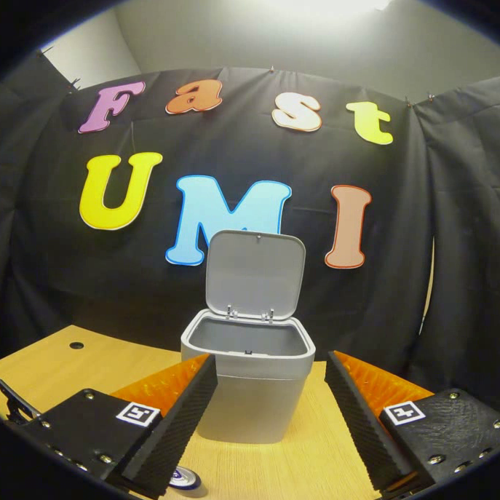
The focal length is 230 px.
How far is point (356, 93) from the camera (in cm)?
72.9
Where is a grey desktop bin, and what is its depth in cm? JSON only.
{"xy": [244, 329], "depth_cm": 45.6}
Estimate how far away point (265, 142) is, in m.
0.672
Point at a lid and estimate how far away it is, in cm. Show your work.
Location: (255, 258)
Endpoints: (207, 269), (301, 280)
Size in the image = √((301 − 207)² + (280 − 269)²) = 95 px
Physical size ≈ 18.7 cm
Depth = focal length × physical size / size in the image = 230 × 18.7 / 95 = 45.3 cm
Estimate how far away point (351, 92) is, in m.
0.727
